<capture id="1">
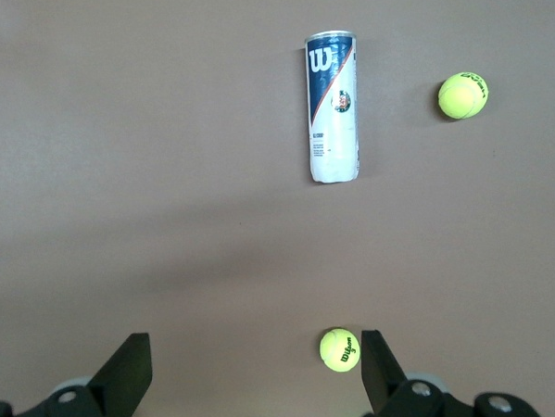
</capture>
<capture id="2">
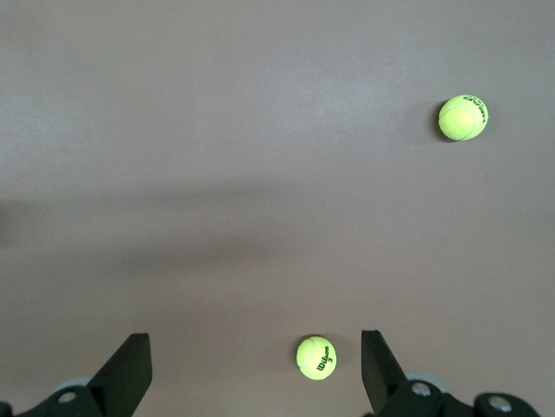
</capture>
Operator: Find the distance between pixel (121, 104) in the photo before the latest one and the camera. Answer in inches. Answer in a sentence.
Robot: Measured from the camera, pixel (121, 104) in the photo before the latest one is 23.1 inches away.
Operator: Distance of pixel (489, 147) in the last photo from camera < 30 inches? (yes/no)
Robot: yes
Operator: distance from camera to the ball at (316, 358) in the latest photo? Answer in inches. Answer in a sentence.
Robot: The image puts the ball at (316, 358) in the latest photo at a depth of 23.5 inches.
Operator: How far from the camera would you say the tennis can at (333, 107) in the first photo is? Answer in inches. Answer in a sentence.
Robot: The distance from the camera to the tennis can at (333, 107) in the first photo is 19.9 inches.
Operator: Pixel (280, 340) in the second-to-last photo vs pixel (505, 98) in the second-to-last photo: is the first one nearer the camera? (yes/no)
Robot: no
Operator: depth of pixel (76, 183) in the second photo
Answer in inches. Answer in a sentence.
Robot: Pixel (76, 183) in the second photo lies at roughly 23.6 inches from the camera.
